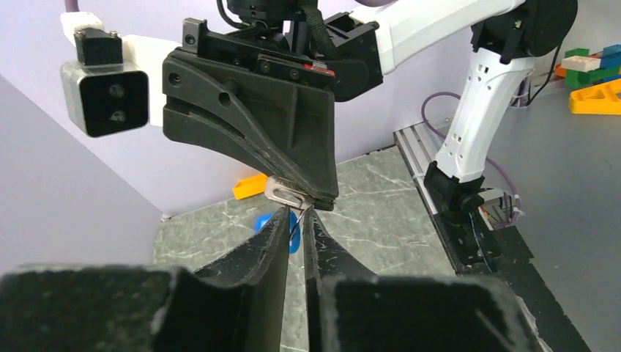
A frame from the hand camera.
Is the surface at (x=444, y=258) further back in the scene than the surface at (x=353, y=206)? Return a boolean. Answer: false
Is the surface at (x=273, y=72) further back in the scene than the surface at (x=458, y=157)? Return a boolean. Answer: false
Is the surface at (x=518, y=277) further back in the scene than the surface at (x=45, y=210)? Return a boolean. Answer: false
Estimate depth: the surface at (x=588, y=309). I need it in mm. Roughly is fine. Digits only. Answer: 461
